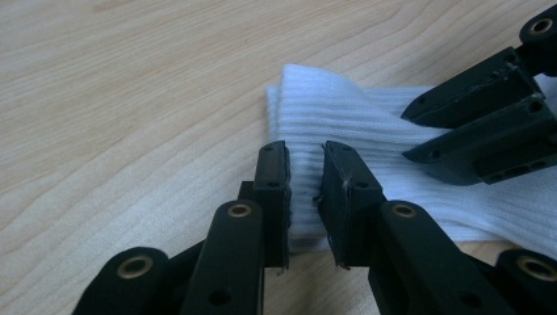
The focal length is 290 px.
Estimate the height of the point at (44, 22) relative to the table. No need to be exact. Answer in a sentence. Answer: It's 0 cm up.
